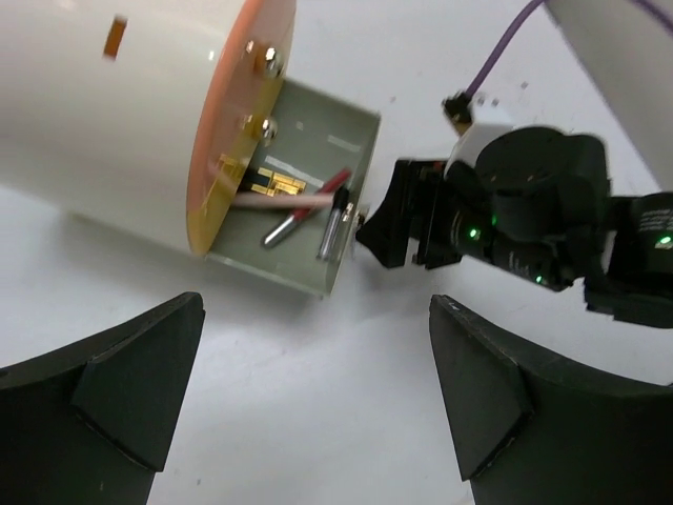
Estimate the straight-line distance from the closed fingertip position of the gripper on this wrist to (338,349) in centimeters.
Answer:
30.0

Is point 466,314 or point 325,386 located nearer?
point 466,314

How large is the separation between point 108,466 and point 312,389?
342 mm

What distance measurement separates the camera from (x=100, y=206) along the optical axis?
0.28 m

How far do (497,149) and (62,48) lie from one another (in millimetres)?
260

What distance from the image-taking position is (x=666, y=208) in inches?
10.20

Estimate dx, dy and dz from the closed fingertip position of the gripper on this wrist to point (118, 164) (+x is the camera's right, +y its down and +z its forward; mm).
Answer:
(-121, -72, 97)

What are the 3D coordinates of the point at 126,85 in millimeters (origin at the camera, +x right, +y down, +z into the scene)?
(-110, -93, 223)

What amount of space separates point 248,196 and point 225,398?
0.20 metres

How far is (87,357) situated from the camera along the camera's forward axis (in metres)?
0.09

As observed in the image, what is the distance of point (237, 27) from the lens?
23.1cm

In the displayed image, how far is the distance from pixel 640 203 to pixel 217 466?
0.40 meters

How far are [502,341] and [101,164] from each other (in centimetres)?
24.7

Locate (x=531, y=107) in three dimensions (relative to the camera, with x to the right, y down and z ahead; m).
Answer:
(0.318, -0.232, 0.640)

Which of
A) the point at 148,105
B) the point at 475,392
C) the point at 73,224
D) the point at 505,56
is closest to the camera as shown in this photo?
the point at 475,392

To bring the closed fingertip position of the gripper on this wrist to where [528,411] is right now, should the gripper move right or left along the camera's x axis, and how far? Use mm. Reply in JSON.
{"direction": "right", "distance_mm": 41}

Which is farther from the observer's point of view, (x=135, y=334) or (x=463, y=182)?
(x=463, y=182)

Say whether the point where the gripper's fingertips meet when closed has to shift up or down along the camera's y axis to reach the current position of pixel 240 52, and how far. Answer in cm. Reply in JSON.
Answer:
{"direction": "up", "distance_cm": 13.7}

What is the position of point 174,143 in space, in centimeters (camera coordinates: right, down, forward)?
(-8.8, -6.4, 23.4)

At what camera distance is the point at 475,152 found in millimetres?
335

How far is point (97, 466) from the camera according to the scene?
0.08m

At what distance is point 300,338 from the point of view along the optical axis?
1.418 feet

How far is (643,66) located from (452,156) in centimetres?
58.9

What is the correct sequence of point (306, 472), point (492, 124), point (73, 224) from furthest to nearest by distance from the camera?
point (73, 224) → point (306, 472) → point (492, 124)

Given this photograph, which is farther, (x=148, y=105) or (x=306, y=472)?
(x=306, y=472)

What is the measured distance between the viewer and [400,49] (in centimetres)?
61.4

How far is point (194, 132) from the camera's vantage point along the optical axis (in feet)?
0.76
